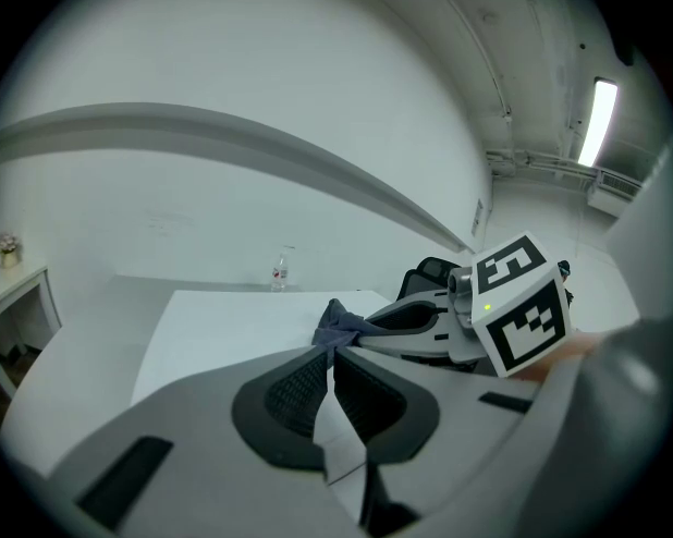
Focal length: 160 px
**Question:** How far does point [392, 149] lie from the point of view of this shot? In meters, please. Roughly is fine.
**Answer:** 0.86 meters

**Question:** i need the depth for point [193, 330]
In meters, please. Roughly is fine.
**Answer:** 0.15 meters

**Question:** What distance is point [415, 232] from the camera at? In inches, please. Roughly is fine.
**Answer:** 58 inches

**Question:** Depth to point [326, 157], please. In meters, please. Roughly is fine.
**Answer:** 0.73 meters

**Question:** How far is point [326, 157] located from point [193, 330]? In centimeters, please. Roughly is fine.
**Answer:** 86 centimeters

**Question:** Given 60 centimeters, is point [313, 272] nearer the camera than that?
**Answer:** No

